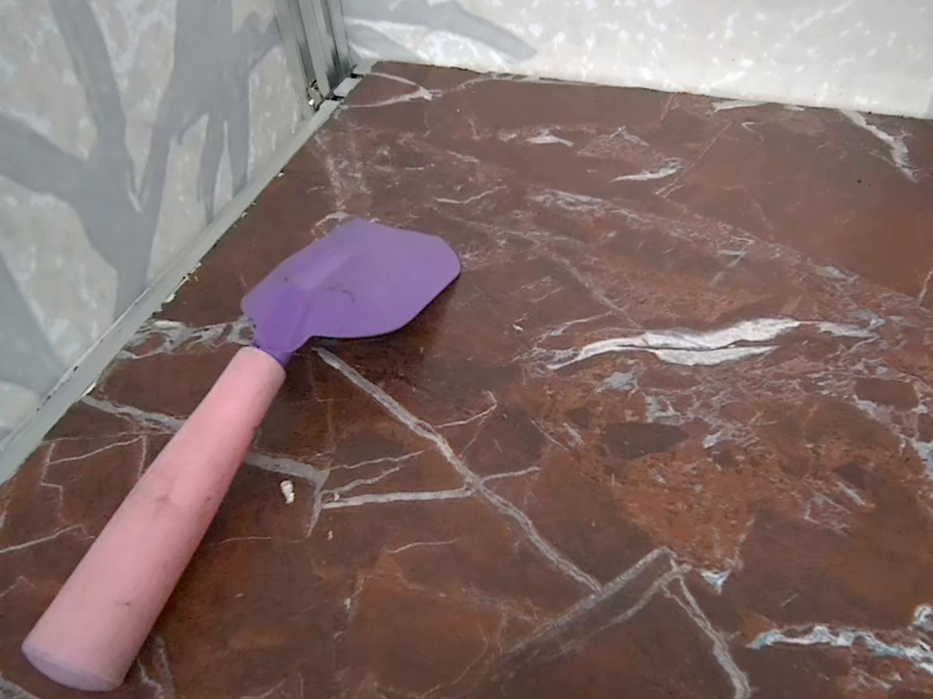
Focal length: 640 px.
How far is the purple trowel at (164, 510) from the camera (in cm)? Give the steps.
Real size ≈ 19.5 cm
Edge pixels: (36, 666), (397, 228)
Apparent size = √((397 − 36)² + (666 − 228)²) = 568 px
Distance from the camera = focal length × real size / apparent size = 640 × 19.5 / 568 = 22.0 cm
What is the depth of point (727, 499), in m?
0.20
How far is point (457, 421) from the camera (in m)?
0.23
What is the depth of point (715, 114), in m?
0.34
